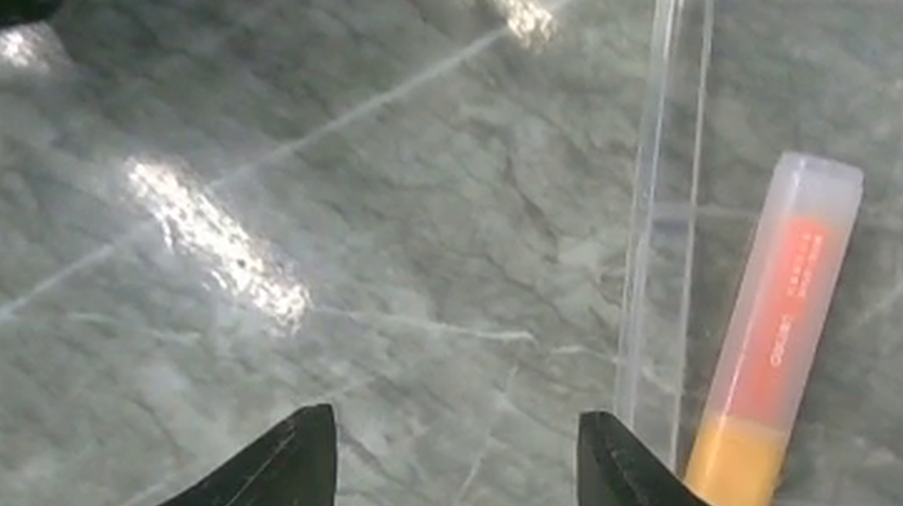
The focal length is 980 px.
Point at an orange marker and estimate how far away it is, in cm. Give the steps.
Pixel: (779, 330)
Edges: (729, 327), (813, 352)
Apparent span = √((813 − 729)² + (352 − 327)²) = 88 px
True span ≈ 2.3 cm
Depth = focal length × true span / apparent span = 980 × 2.3 / 88 = 25.6 cm
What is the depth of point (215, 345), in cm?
31.2
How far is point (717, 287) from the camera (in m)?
0.29
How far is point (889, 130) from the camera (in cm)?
27.4
